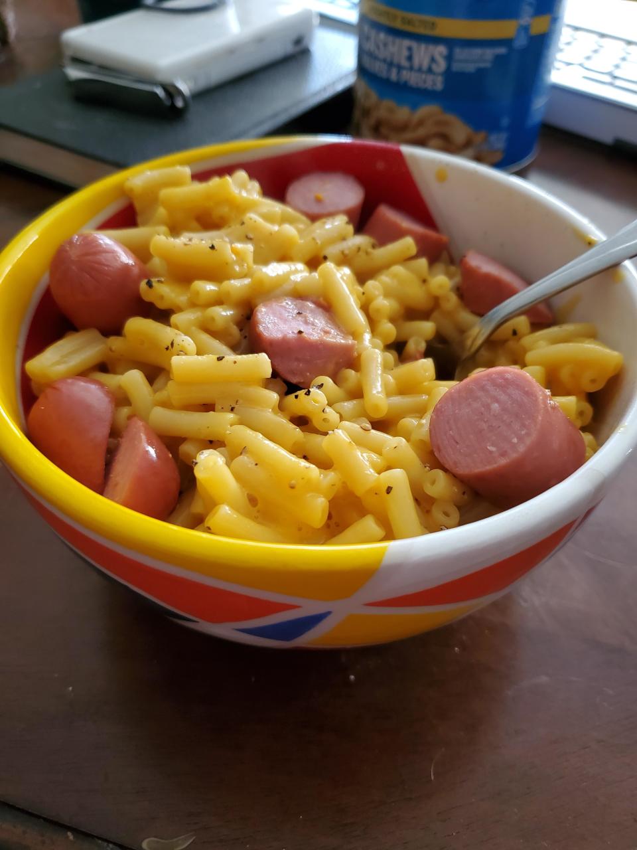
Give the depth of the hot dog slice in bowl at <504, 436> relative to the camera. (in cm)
Around 23.8 centimetres.
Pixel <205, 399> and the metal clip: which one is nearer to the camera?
Going with pixel <205, 399>.
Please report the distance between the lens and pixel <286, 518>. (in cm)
It's about 23.7 centimetres away.
